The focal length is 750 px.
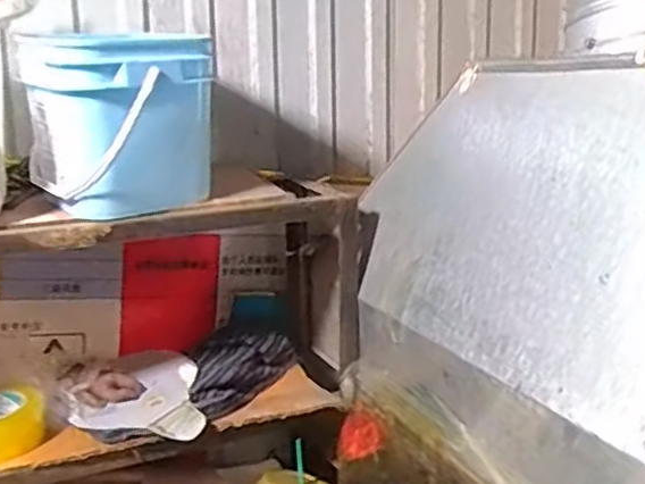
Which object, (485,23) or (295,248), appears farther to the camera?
(485,23)

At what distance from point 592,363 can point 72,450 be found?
62.2cm

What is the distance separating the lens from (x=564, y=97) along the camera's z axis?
787 millimetres

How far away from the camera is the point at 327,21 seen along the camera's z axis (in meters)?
1.254

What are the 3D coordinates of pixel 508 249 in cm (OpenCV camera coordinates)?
(20.0, 0.8, 80.1)

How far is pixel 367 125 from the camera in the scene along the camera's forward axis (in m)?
1.279

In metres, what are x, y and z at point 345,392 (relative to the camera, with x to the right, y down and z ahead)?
(0.033, 0.211, 1.049)

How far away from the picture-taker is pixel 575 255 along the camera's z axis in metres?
0.711

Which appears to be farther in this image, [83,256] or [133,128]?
[83,256]

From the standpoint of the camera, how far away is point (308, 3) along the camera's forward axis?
1255mm

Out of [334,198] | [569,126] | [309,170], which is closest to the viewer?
[569,126]

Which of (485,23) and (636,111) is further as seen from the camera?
(485,23)

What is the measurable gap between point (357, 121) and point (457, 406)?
598 mm

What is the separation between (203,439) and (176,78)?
449 millimetres

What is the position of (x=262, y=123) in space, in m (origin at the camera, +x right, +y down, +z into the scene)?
(-0.093, -0.185, 1.170)

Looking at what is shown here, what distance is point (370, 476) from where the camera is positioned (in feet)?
3.465

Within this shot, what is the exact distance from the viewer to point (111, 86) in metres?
0.823

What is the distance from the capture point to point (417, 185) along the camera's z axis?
3.273 feet

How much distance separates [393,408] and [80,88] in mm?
561

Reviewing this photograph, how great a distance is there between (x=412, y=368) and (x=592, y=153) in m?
0.431

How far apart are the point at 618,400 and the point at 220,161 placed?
0.750 metres

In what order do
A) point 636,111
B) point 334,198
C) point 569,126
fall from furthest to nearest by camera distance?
1. point 334,198
2. point 569,126
3. point 636,111

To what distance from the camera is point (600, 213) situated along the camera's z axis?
2.276ft
